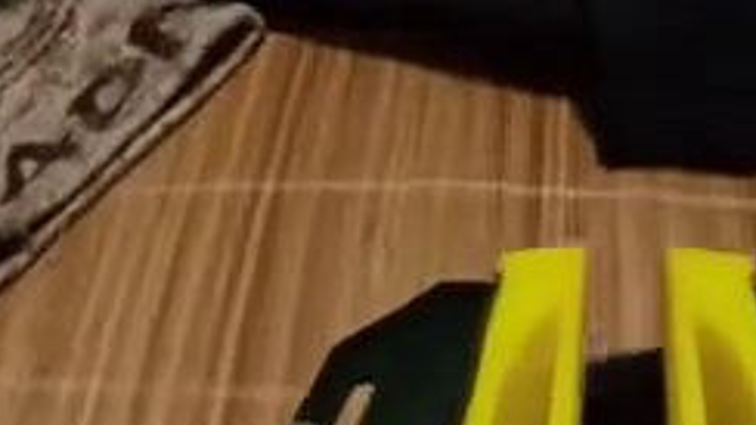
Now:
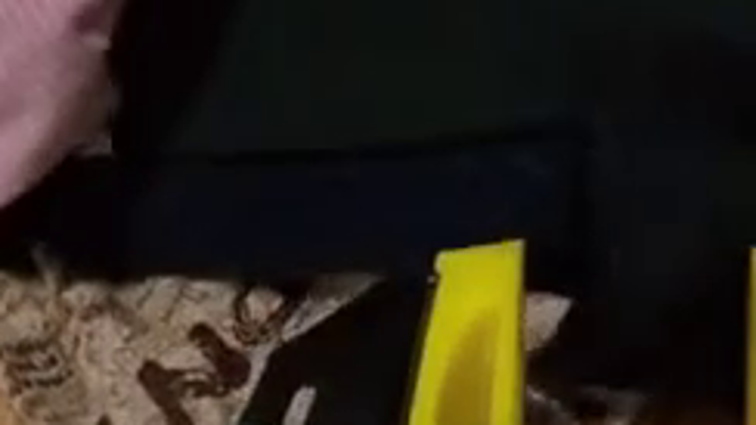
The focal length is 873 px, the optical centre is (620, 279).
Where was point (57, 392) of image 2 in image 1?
out of view
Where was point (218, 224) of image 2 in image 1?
out of view
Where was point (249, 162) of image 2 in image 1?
out of view
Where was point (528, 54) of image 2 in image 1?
out of view
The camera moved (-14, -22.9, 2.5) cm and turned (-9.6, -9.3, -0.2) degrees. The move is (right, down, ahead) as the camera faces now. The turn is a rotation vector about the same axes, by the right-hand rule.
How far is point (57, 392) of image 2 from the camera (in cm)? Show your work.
In image 1: out of view, so can't triangulate
Depth ~ 37.4 cm
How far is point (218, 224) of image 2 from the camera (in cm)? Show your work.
In image 1: out of view, so can't triangulate
Depth ~ 34.9 cm
